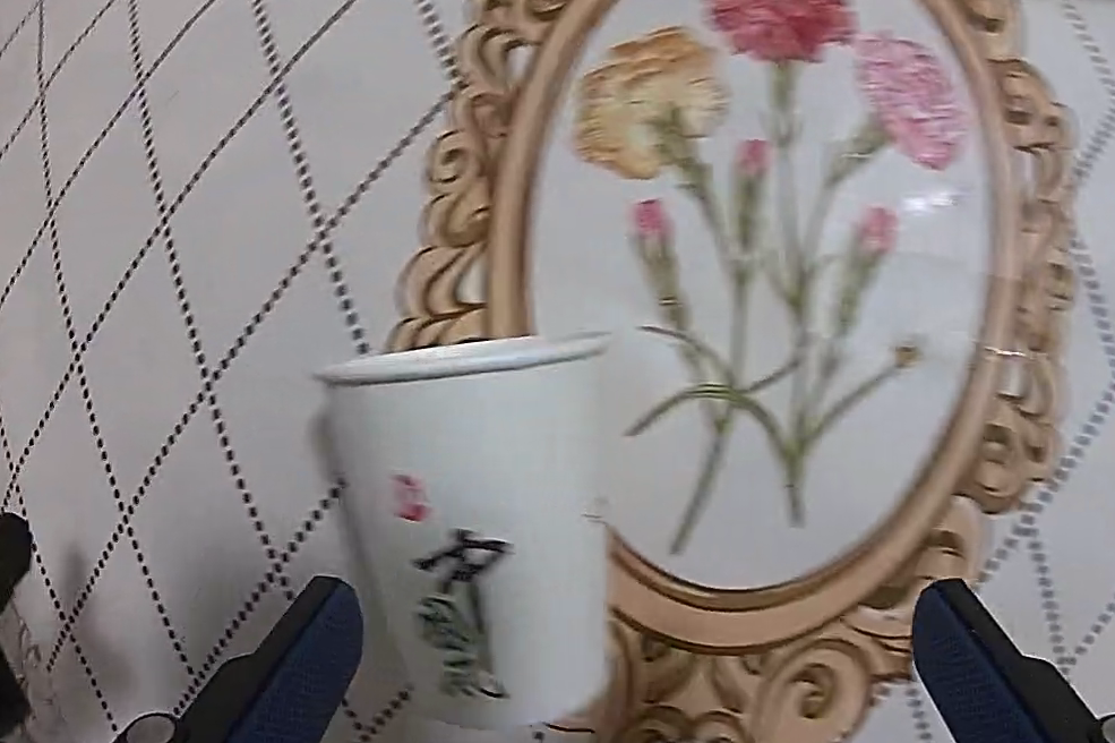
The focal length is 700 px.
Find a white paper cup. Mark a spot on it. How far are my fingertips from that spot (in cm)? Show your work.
Where the fingertips would meet: at (641, 579), depth ≈ 12.9 cm
White paper cup: at (468, 450), depth ≈ 13.3 cm
Ahead = object depth - fingertip depth = 13.3 - 12.9 = 0.4 cm
Right of the fingertips ≈ -3.4 cm
Down from the fingertips ≈ -2.4 cm
Distance = √(ahead² + right² + down²) = √(0.4² + (-3.4)² + (-2.4)²) = 4.2 cm
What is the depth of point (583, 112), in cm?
20.3
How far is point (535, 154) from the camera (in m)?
0.203
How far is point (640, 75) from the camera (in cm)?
20.4
